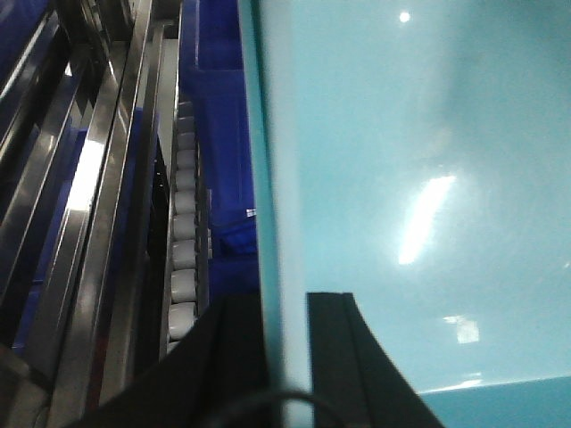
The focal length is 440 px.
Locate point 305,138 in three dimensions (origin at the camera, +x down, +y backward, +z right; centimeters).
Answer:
(-2.5, -19.7, 1.3)

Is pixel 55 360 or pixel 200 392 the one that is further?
pixel 55 360

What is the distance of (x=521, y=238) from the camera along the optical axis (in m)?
0.210

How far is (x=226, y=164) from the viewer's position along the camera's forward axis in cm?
51.4

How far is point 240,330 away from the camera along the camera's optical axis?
9.3cm

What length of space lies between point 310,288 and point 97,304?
0.282m

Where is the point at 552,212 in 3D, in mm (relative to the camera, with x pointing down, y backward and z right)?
(9, -210, 129)

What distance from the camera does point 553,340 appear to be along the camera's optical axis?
8.63 inches

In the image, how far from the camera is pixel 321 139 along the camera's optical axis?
19.8cm

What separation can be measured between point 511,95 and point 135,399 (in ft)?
0.646

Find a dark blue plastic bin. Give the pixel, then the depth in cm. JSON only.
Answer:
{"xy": [214, 89], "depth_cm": 44.7}

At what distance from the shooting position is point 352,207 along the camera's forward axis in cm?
20.6

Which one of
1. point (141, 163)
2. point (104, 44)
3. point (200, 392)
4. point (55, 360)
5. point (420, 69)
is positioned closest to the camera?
point (200, 392)

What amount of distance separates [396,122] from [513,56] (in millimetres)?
58

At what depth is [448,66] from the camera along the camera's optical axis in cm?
19.4

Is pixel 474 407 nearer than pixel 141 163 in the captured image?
Yes

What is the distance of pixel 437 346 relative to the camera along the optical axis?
223 millimetres

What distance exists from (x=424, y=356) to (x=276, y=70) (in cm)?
18.5
